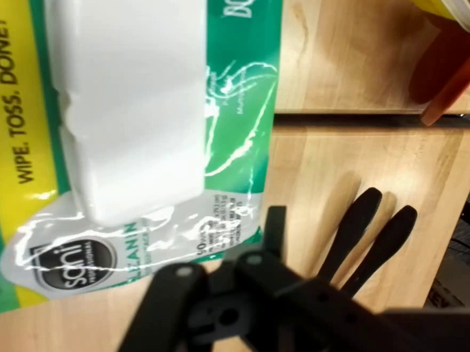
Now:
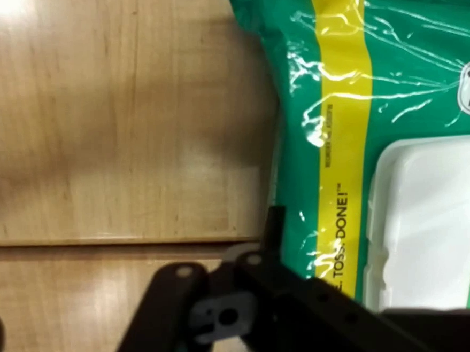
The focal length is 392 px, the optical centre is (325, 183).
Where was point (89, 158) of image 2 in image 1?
out of view
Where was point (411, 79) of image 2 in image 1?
out of view
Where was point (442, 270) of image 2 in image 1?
[162, 129]
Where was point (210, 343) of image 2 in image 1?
on the gripper
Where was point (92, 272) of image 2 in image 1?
out of view
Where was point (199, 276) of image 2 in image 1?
on the gripper
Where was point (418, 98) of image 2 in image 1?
out of view
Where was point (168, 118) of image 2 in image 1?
out of view
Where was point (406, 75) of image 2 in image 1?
out of view
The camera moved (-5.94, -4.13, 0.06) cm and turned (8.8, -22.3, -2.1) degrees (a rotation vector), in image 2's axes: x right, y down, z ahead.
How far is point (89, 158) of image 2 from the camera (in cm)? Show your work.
In image 1: out of view, so can't triangulate
Depth ≈ 19.8 cm
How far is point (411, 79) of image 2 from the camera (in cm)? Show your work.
In image 1: out of view, so can't triangulate
Depth ≈ 16.8 cm
